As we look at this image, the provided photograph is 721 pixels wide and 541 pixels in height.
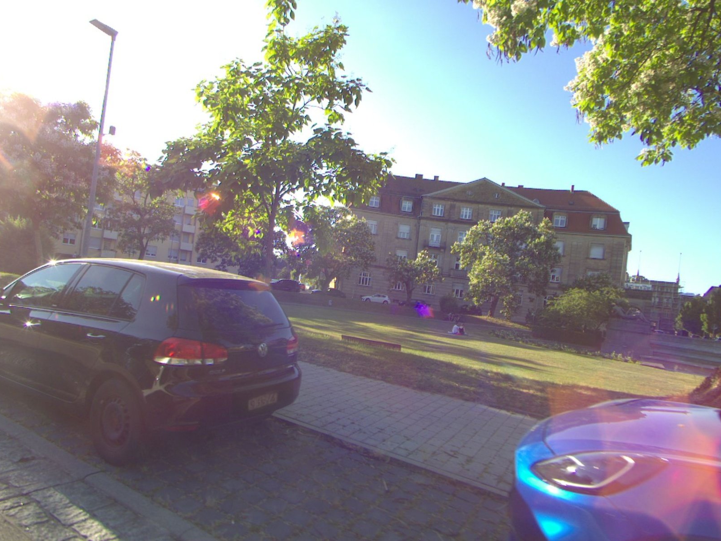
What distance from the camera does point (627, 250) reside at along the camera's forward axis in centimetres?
7040

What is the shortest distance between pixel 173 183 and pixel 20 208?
878 centimetres

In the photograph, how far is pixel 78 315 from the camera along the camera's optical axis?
352 cm

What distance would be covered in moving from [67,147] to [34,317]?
39.0 ft

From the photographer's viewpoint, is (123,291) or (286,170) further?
(286,170)

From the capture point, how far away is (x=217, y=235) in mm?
12346

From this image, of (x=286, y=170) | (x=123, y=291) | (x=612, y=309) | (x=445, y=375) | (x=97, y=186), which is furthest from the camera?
(x=612, y=309)

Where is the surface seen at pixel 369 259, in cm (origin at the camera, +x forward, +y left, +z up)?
(4867, -94, 112)

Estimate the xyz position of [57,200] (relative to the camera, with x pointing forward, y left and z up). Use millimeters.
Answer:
(13750, 9628, 2137)

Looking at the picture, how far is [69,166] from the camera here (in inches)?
515

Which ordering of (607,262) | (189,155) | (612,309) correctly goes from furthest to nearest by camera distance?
(607,262)
(612,309)
(189,155)

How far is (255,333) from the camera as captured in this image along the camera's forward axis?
11.8ft

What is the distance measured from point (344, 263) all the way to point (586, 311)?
23215 mm

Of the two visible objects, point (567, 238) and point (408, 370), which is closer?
point (408, 370)

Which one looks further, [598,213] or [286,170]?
[598,213]

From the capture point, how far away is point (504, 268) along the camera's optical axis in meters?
48.7

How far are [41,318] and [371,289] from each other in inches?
2679

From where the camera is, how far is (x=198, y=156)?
32.2 feet

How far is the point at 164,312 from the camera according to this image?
3220mm

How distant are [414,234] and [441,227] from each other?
171 inches

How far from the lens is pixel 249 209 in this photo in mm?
12732

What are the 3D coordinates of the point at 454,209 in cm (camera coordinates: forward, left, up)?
(7205, -1499, 931)

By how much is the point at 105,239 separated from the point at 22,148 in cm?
5705
